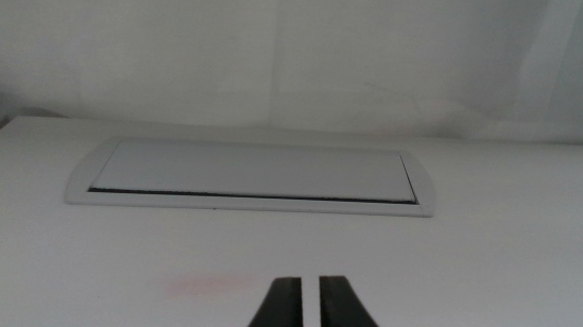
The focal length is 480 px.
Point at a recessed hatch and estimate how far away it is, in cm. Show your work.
Position in the image: (140, 172)
Opposite edges: (75, 170), (430, 182)
Apparent span = √((430 − 75)² + (182 − 170)²) = 355 px
Physical span ≈ 34.4 cm
Distance = focal length × physical span ÷ apparent span = 480 × 34.4 ÷ 355 = 46.5 cm
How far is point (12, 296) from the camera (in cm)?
32.0
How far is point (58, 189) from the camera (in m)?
0.428
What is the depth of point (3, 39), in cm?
51.1
